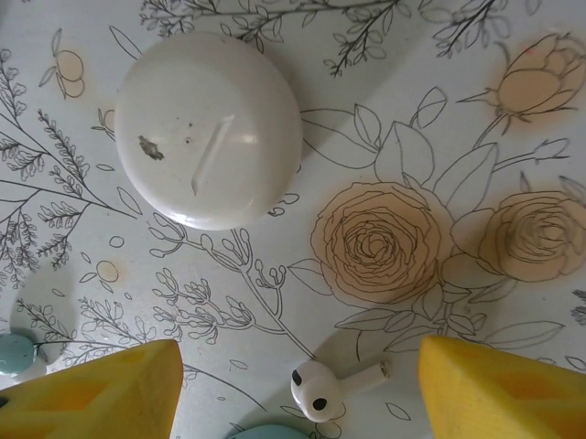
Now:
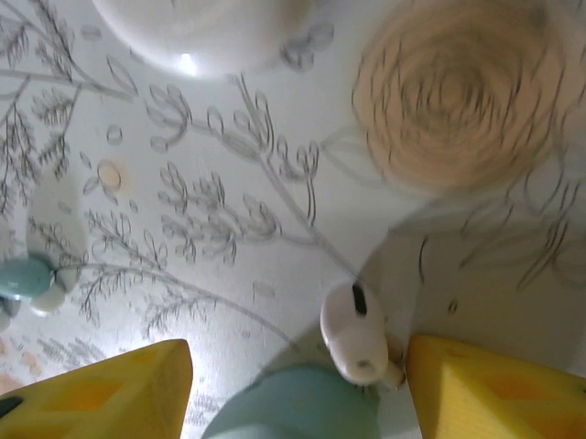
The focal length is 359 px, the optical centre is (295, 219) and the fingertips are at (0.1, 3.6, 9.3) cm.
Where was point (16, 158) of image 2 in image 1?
[14, 249]
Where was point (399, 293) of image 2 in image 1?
[343, 368]
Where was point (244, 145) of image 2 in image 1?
[229, 262]
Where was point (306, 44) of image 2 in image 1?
[280, 204]
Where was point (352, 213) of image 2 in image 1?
[309, 313]
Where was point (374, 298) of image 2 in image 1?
[327, 368]
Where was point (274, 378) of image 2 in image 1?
[245, 431]
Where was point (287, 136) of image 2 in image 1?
[263, 259]
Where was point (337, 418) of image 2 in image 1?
out of view
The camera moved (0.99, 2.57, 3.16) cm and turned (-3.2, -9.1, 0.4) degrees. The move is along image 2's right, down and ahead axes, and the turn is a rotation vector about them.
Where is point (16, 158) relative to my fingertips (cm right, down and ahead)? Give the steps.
In image 1: (14, 249)
Lens distortion: small
With the camera's turn undone = (14, 249) rotated by (3.2, 9.1, -0.4) degrees = (97, 228)
Parallax in x = 97 − 16 = 81 px
Pixels from centre = 97 − 295 = -198 px
Depth = (focal length × move right − pixels from centre × move ahead) / parallax = (359 × 0.99 − (-198) × 3.16) / 81 = (355.41 − (-625.68)) / 81 = 981.09 / 81 = 12.1 cm
Right of the camera = (x − centre x) × depth / focal length = (16 − 295) × 12.1 / 359 = -9.4 cm
Down from the camera = (y − centre y) × depth / focal length = (158 − 219) × 12.1 / 359 = -2.1 cm
From the fingertips = (right, down, depth) − fingertips = (-9.4, -2.1, 12.1) − (0.1, 3.6, 9.3) = (-9.5, -5.7, 2.8) cm
Would closing now pinch that exact spot? no
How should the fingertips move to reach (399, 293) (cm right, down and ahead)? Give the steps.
In image 1: (343, 368)
Lens distortion: small
With the camera's turn undone = (343, 368) rotated by (3.2, 9.1, -0.4) degrees = (402, 349)
Parallax in y = 349 − 293 = 56 px
Pixels from centre = 349 − 219 = 130 px
Depth = (focal length × move down − pixels from centre × move ahead) / parallax = (359 × 2.57 − 130 × 3.16) / 56 = (922.63 − 410.8) / 56 = 511.83 / 56 = 9.1 cm
Right of the camera = (x − centre x) × depth / focal length = (399 − 295) × 9.1 / 359 = 2.6 cm
Down from the camera = (y − centre y) × depth / focal length = (293 − 219) × 9.1 / 359 = 1.9 cm
From the fingertips = (right, down, depth) − fingertips = (2.6, 1.9, 9.1) − (0.1, 3.6, 9.3) = (2.5, -1.7, -0.2) cm
Would closing now pinch that exact spot? maybe
